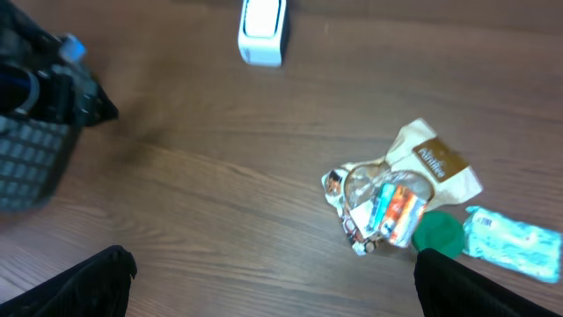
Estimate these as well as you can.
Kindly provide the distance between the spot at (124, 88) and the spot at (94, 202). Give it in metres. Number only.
0.27
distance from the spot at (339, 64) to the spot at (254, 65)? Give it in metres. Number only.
0.18
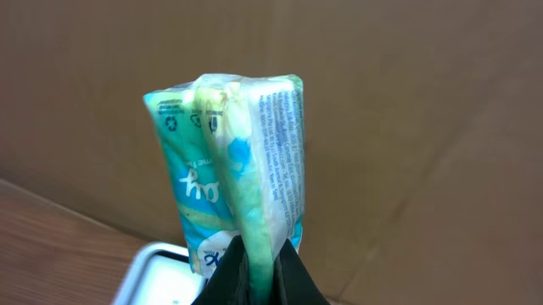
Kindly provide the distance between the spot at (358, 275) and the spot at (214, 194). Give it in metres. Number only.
0.30
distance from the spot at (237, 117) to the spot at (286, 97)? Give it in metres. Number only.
0.02
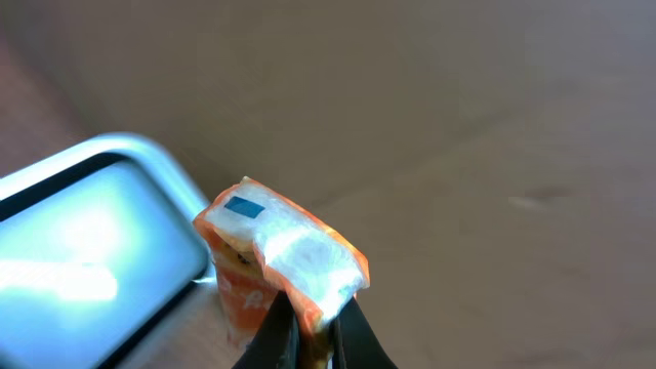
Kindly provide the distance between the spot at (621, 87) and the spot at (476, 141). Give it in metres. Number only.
0.06
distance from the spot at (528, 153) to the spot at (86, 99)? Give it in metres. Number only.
0.28
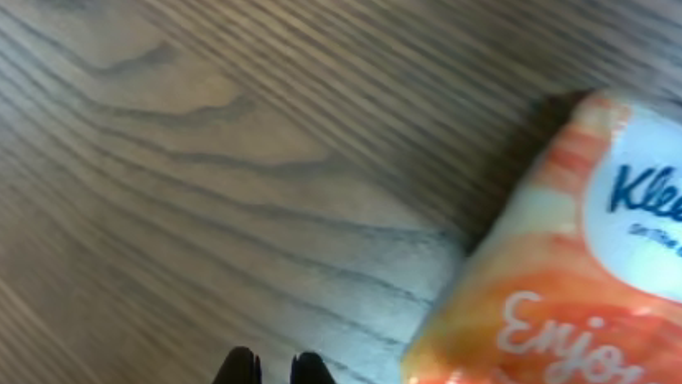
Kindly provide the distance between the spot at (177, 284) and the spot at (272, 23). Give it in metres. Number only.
0.09
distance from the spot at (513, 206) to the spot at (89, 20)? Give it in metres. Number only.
0.14
